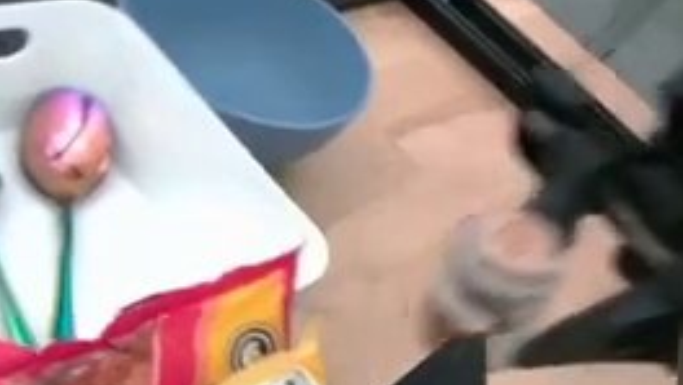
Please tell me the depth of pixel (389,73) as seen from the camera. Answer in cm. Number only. 66.7
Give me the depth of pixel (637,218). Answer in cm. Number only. 34.3
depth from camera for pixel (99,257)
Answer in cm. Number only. 44.3
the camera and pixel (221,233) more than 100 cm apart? No
